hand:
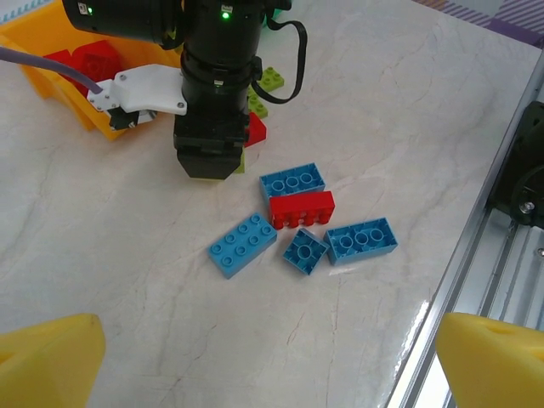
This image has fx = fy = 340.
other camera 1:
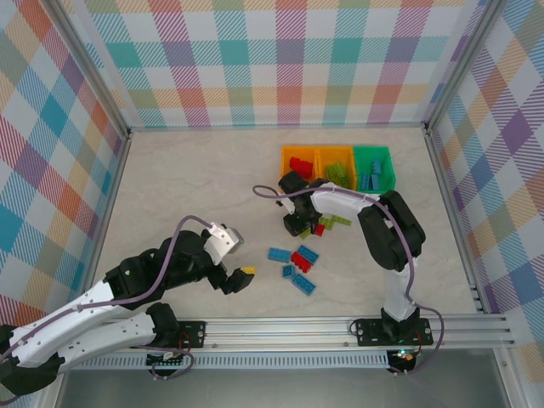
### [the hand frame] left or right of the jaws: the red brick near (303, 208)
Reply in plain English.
Relative to my fingers, the red brick near (303, 208) is on my right.

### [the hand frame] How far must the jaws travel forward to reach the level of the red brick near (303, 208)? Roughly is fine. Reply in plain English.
Along the gripper's pointing direction, the red brick near (303, 208) lies ahead of the fingertips by 22 centimetres.

